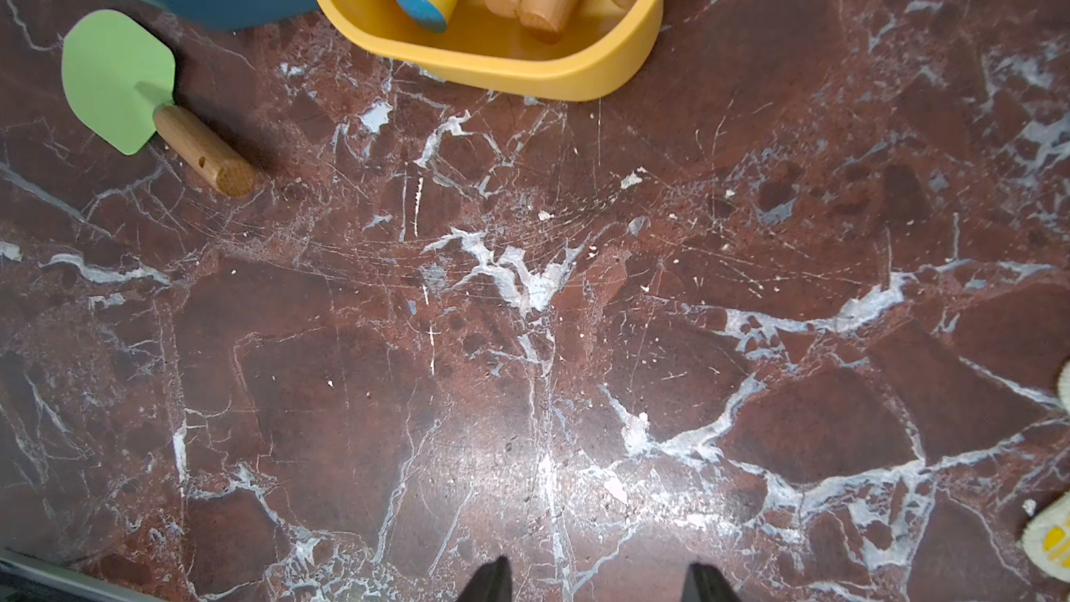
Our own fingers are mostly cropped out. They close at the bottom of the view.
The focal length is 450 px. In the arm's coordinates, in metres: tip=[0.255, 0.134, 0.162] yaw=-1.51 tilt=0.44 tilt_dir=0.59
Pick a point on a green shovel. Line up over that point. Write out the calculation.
Green shovel: at (117, 65)
Going straight down, the gripper lands at: (662, 399)
Gap right in the image ≈ -0.366 m
Gap up in the image ≈ 0.191 m
Image right, in the arm's axes = (cos(yaw), sin(yaw)) = (cos(-1.51), sin(-1.51)) = (0.061, -0.998)
Image up, in the arm's axes = (-sin(yaw), cos(yaw)) = (0.998, 0.061)
Move = gap right * image right + gap up * image up = -0.366 * (0.061, -0.998) + 0.191 * (0.998, 0.061) = (0.168, 0.377) m
Goal = tip + move = (0.255, 0.134) + (0.168, 0.377) = (0.423, 0.511) m
Distance to move = sqrt(0.168^2 + 0.377^2) = 0.413 m
Lined up to begin with (within 0.02 m)? 0.413 >= 0.02, so no
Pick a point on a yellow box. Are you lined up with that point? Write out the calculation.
Yellow box: at (526, 67)
Going straight down, the gripper lands at: (662, 399)
Gap right in the image ≈ -0.052 m
Gap up in the image ≈ 0.138 m
Image right, in the arm's axes = (cos(yaw), sin(yaw)) = (cos(-1.51), sin(-1.51)) = (0.061, -0.998)
Image up, in the arm's axes = (-sin(yaw), cos(yaw)) = (0.998, 0.061)
Move = gap right * image right + gap up * image up = -0.052 * (0.061, -0.998) + 0.138 * (0.998, 0.061) = (0.135, 0.060) m
Goal = tip + move = (0.255, 0.134) + (0.135, 0.060) = (0.390, 0.194) m
Distance to move = sqrt(0.135^2 + 0.060^2) = 0.148 m
Lined up (within 0.02 m)? 0.148 >= 0.02, so no
